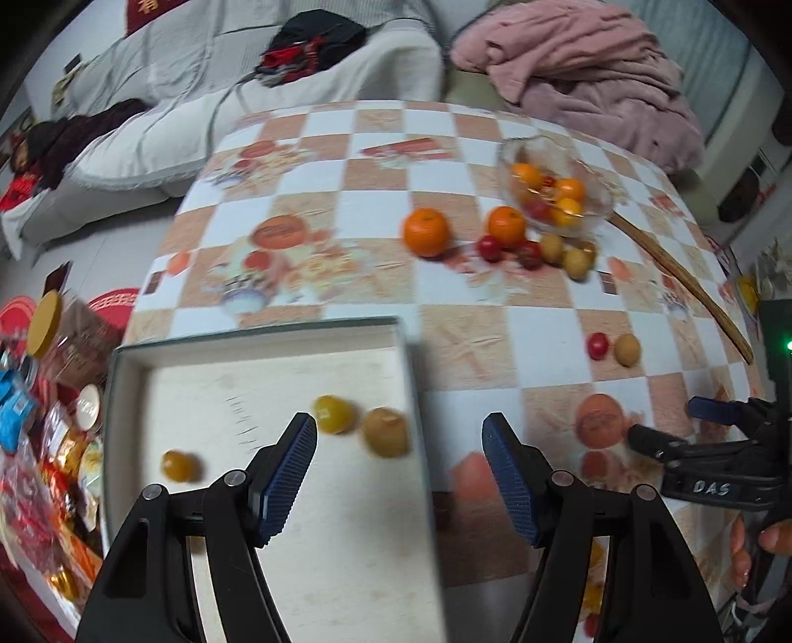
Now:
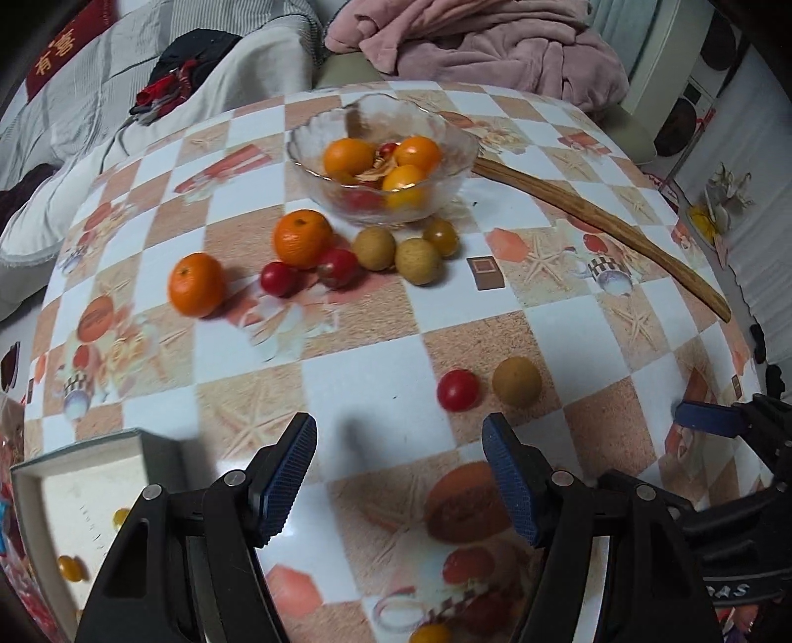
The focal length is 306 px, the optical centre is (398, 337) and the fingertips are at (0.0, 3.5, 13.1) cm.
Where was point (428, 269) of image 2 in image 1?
[584, 270]
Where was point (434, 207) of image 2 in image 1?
[582, 232]
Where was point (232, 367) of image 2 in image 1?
[451, 298]
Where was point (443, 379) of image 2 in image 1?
[590, 337]
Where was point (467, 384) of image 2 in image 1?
[605, 343]
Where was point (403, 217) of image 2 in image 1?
[562, 232]
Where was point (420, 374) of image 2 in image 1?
[574, 332]
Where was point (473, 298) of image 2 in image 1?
[601, 297]
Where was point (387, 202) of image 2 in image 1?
[558, 220]
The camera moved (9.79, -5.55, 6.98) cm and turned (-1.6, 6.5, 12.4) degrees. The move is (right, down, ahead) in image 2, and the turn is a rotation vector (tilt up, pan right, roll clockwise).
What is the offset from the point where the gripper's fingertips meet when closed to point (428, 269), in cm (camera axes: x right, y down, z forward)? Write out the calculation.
Match in image 1: (584, 270)
Lens distortion: too large to triangulate
Depth by eye ≈ 16.2 cm
Right of the camera = (x - centre x) × depth / focal length = (428 - 398) × 16.2 / 306 = 1.6 cm
Down from the camera = (y - centre y) × depth / focal length = (269 - 337) × 16.2 / 306 = -3.6 cm
From the fingertips = (right, down, depth) - fingertips = (1.6, -3.6, 16.2) - (0.0, 3.5, 13.1) = (1.6, -7.1, 3.1) cm
Between the fingers? no
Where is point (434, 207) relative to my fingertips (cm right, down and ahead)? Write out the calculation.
Match in image 1: (582, 232)
Lens distortion: too large to triangulate
Depth by eye ≈ 18.0 cm
Right of the camera ≈ 2.2 cm
Down from the camera ≈ -8.2 cm
From the fingertips = (right, down, depth) - fingertips = (2.2, -8.2, 18.0) - (0.0, 3.5, 13.1) = (2.2, -11.7, 4.9) cm
Between the fingers? no
